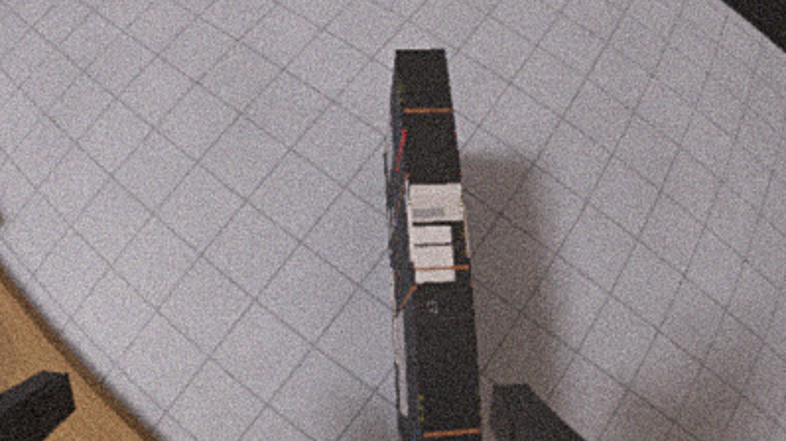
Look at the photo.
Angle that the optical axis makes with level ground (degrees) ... 72
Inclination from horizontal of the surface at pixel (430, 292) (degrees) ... 0
